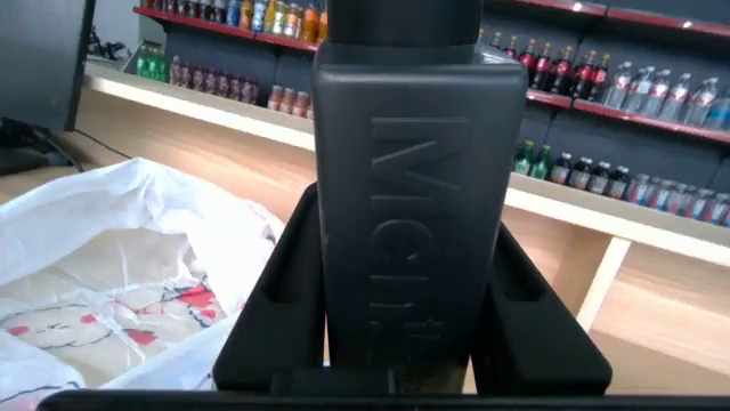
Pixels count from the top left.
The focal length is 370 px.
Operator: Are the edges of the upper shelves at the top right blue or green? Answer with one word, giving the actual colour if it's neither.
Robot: Red
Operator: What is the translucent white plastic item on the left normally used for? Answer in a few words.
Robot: Holding or carrying things
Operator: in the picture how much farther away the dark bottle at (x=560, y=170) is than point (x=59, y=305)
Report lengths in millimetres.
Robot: 1355 millimeters.
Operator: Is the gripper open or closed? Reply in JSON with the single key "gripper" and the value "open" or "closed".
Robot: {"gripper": "closed"}
